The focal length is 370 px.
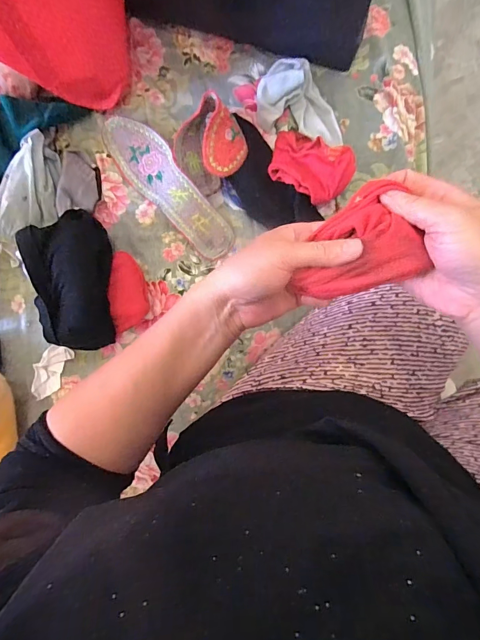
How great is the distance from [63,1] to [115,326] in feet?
1.10

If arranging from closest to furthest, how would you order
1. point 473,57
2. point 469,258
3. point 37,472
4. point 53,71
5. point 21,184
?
point 469,258 → point 37,472 → point 53,71 → point 21,184 → point 473,57

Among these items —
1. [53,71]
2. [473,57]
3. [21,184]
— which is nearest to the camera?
[53,71]

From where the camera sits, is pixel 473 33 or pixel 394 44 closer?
pixel 394 44

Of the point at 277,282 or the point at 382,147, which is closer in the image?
the point at 277,282

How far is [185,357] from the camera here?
299 mm

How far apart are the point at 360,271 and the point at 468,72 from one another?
1050 millimetres

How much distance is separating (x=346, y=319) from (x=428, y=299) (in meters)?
0.14

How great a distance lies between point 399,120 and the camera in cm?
48.0

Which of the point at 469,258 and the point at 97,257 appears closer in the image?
the point at 469,258

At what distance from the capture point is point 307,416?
347 millimetres

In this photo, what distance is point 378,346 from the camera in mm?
397

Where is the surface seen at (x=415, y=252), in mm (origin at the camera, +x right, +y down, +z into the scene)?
(127, -49, 263)

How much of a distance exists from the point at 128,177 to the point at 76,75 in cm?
12.3

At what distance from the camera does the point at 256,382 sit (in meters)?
0.43

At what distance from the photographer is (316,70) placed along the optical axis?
1.651 ft

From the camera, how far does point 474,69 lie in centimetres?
96.0

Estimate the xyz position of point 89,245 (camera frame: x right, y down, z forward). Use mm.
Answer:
(-179, -88, 434)

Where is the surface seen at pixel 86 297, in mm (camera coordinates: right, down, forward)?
(-182, -27, 434)

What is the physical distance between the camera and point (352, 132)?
493 millimetres

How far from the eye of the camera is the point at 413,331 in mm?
402

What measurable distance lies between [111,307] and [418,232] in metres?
0.36

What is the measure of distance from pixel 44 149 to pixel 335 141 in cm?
37.8
